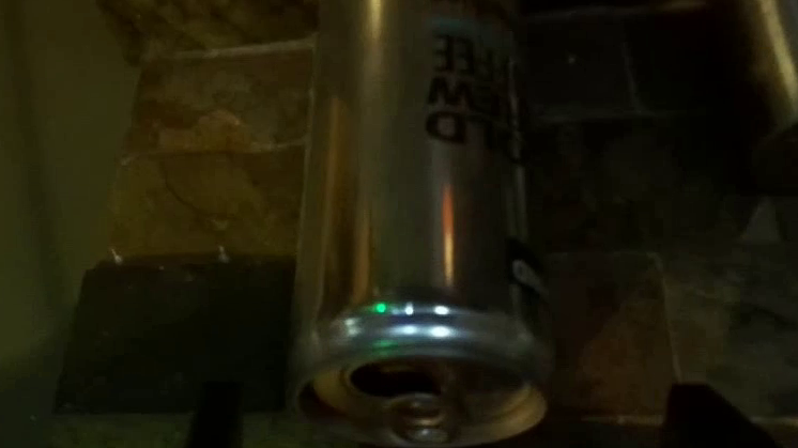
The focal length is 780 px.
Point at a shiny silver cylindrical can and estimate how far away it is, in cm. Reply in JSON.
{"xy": [420, 354], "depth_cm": 15.1}
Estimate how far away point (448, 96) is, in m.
0.17
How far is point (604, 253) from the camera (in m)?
0.22
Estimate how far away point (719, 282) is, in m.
0.21
